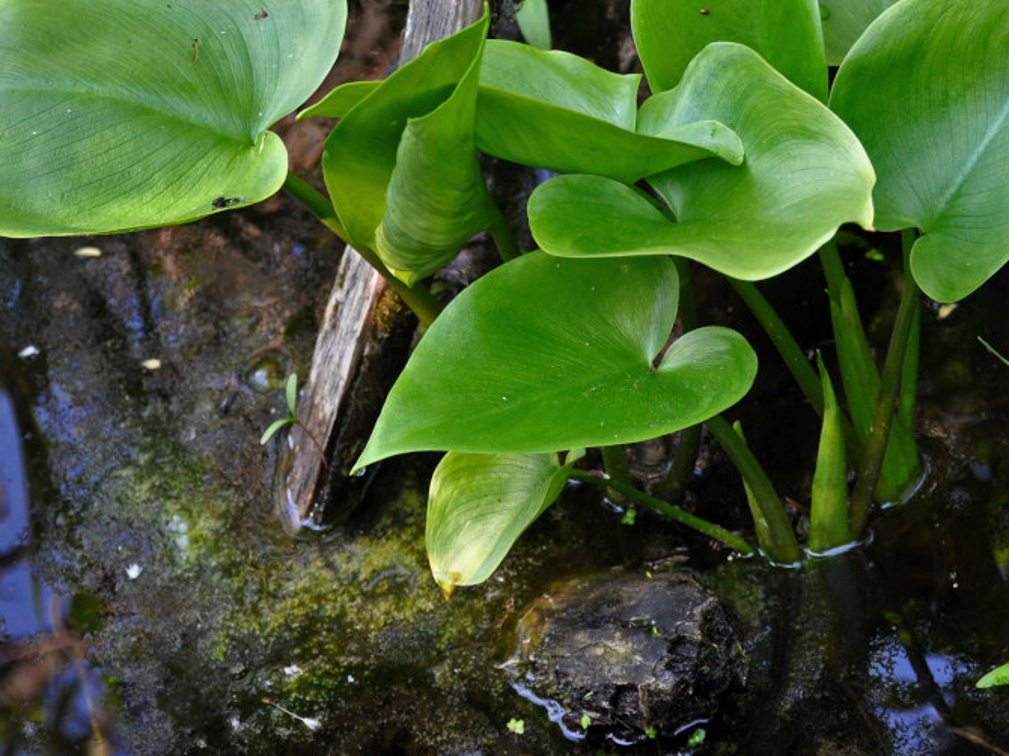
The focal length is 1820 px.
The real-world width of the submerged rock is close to six centimetres.
